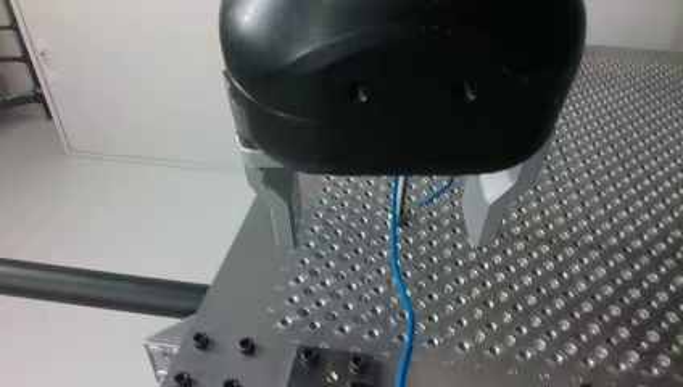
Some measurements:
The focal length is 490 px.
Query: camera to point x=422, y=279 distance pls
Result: around 37.3cm
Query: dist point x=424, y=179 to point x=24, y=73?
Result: around 188.1cm
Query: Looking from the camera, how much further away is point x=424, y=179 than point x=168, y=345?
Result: around 14.7cm
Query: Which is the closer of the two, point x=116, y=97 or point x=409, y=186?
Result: point x=409, y=186
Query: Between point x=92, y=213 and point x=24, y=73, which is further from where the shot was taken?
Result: point x=24, y=73
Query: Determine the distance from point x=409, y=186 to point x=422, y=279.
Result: around 12.5cm
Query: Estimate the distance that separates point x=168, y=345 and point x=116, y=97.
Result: around 143.7cm
